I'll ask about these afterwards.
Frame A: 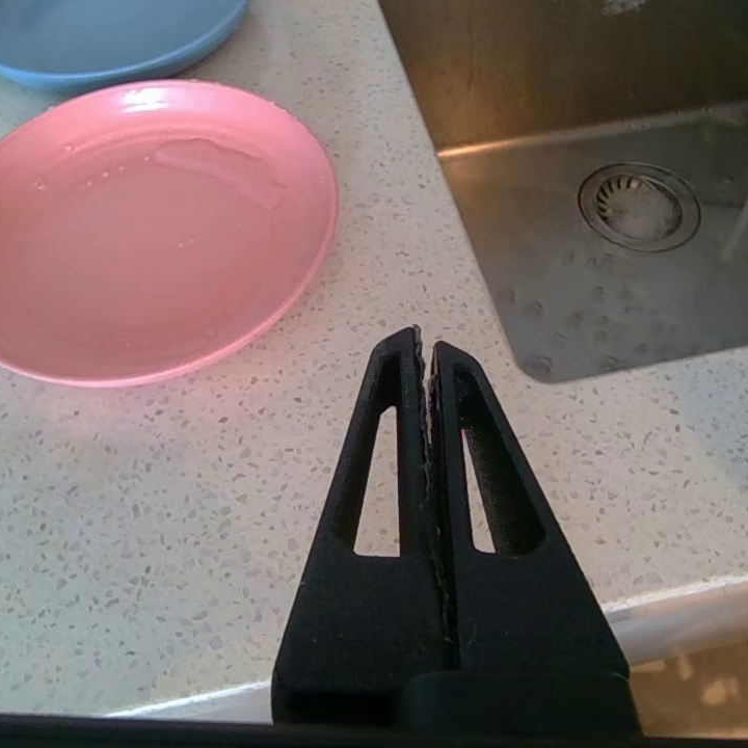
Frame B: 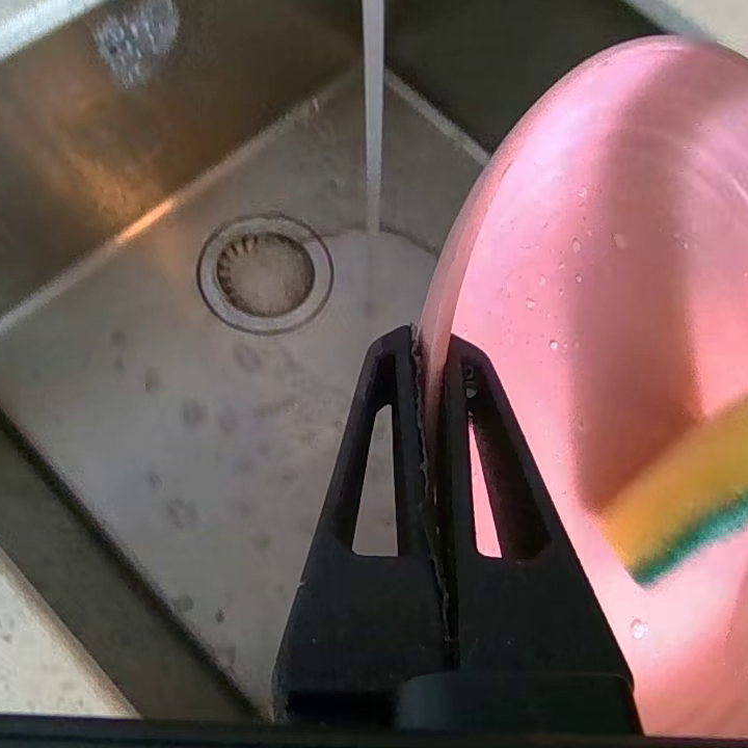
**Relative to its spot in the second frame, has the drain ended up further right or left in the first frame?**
right

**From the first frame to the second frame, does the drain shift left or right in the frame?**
left

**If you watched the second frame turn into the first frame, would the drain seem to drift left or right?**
right

